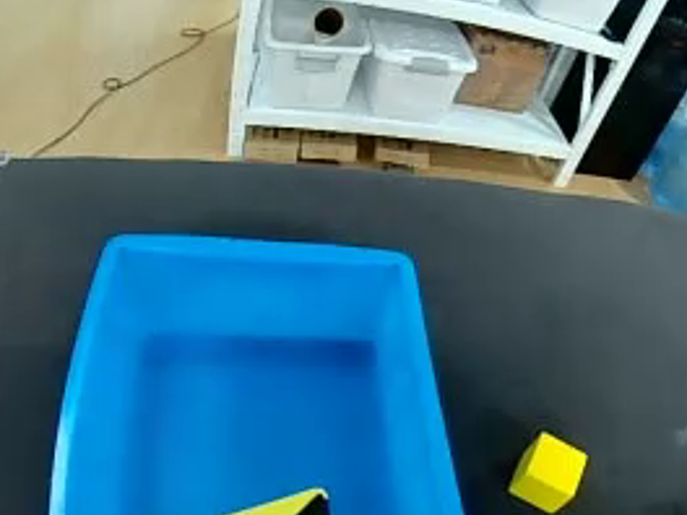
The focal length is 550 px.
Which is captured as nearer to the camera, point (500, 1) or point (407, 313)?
point (407, 313)

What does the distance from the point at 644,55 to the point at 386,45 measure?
84.3cm

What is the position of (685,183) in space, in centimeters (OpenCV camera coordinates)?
(119.0, -28.9, 166.0)

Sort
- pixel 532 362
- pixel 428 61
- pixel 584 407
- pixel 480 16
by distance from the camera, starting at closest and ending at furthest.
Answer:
pixel 584 407 → pixel 532 362 → pixel 480 16 → pixel 428 61

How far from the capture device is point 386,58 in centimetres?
143.0

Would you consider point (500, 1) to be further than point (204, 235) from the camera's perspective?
Yes

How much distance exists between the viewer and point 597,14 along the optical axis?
1.360m

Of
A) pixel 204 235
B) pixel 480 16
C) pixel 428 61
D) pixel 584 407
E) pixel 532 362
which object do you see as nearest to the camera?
pixel 584 407

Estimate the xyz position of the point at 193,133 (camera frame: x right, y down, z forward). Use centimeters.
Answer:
(-49.1, -38.2, 166.8)

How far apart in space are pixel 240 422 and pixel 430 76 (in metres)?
1.364

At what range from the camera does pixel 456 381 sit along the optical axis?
329 mm

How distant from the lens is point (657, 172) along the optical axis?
5.902ft

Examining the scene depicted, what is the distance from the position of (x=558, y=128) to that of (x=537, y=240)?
4.946 feet

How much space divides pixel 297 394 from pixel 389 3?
4.073ft

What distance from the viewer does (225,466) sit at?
0.271 metres

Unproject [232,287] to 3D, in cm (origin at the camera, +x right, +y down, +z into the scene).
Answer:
(-6.2, 1.5, 30.1)

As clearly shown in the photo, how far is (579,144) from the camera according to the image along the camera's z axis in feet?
5.491

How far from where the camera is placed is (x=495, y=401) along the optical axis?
322 millimetres

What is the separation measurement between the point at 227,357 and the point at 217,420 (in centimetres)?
4.0

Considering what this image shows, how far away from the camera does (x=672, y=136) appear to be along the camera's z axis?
171.1 cm

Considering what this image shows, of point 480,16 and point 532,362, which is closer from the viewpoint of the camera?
point 532,362

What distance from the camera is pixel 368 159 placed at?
66.82 inches

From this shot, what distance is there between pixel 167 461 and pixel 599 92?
1.702m
